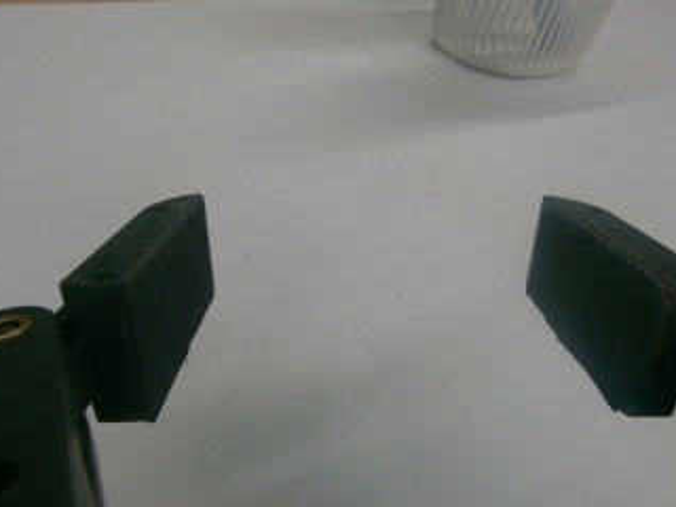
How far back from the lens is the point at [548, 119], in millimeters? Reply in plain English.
The z-distance from the camera to the point at [548, 119] is 299 millimetres.
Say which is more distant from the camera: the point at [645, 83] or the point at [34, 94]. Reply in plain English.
Comparing the point at [34, 94] and the point at [645, 83], the more distant object is the point at [645, 83].
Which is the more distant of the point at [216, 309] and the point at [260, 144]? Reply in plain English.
From the camera's viewpoint, the farther of the point at [216, 309] and the point at [260, 144] is the point at [260, 144].
